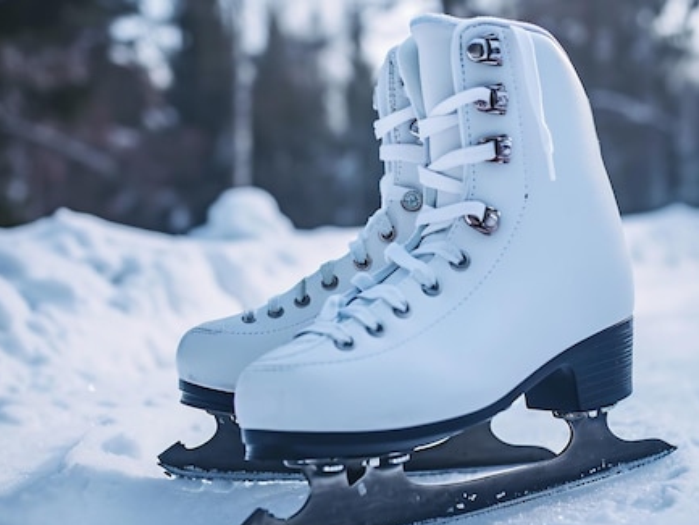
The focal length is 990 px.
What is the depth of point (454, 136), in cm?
58.9
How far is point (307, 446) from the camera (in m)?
0.497
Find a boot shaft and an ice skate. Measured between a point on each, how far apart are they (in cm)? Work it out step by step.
Boot shaft: at (528, 165), depth: about 58.4 cm
Ice skate: at (459, 307), depth: about 55.5 cm
Offset across the image: about 9.4 cm
Depth offset = 58.4 - 55.5 = 2.9 cm
Straight-line distance = sqrt(offset across the image^2 + depth offset^2) = sqrt(9.4^2 + 2.9^2) = 9.8 cm
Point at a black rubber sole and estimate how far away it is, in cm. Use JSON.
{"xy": [543, 390], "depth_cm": 62.4}
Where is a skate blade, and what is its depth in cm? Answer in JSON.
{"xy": [423, 462], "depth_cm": 63.2}
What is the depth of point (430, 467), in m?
0.633
